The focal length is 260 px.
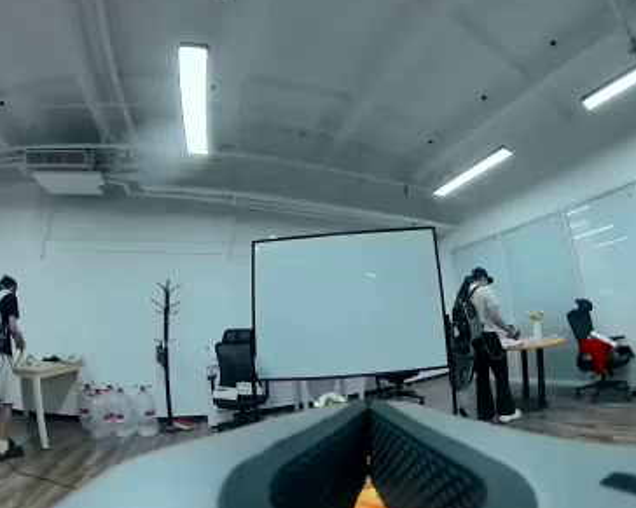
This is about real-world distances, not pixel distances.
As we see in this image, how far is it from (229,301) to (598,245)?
4.628 metres

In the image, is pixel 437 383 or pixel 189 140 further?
pixel 437 383

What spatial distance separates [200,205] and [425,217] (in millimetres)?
3829

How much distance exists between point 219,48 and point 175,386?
3622mm

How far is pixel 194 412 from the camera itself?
270.0 cm

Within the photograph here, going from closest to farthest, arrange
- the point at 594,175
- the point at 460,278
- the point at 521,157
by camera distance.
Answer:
the point at 594,175
the point at 521,157
the point at 460,278

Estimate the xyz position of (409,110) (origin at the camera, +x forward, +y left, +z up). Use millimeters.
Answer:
(3073, -1135, 1894)

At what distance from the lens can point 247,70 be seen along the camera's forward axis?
2519 mm

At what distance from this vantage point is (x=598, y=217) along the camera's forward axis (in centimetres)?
209.2

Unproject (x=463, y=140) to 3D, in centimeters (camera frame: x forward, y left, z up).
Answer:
(309.9, -192.9, 159.4)

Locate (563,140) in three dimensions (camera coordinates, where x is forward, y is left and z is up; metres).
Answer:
(2.539, -3.277, 1.665)

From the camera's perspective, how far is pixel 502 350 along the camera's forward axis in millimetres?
1953

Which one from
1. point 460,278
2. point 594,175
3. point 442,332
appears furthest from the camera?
point 460,278

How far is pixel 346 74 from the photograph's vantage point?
2.607 m

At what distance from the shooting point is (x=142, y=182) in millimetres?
2922

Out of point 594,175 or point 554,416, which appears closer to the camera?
point 554,416

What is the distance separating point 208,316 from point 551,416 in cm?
391.3

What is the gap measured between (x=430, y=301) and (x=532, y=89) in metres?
2.823

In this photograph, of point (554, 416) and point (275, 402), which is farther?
point (275, 402)

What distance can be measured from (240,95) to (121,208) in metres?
2.142

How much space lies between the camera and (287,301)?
5.245 feet

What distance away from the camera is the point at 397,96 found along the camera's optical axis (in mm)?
2866

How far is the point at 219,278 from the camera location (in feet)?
10.953
